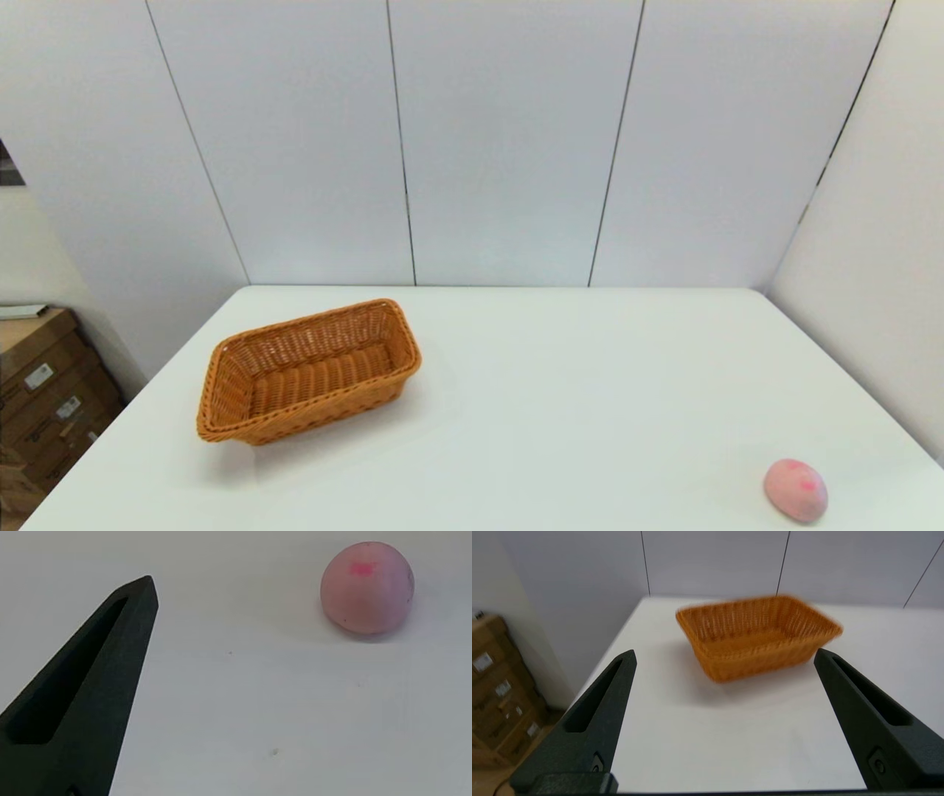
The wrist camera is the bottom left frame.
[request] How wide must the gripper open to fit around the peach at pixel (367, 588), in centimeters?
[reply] Best guess: 5.7 centimeters.
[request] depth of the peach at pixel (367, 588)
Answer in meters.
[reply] Roughly 0.284 meters from the viewpoint.
